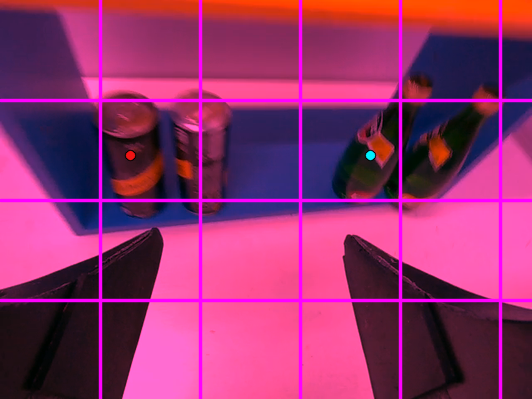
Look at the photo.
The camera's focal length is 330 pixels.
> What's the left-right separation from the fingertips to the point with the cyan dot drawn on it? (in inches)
right: 4.9
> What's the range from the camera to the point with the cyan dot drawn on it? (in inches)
14.7
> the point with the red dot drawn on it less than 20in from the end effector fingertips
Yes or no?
Yes.
